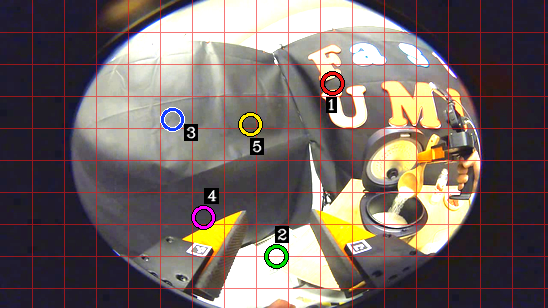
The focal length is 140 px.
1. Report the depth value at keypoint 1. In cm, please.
78.9
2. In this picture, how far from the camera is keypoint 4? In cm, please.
58.0
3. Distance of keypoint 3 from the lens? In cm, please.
45.8
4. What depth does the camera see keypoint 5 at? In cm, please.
76.7
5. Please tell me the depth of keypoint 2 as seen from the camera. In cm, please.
36.4
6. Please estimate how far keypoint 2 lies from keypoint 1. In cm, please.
116.3
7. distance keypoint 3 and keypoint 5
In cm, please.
44.0
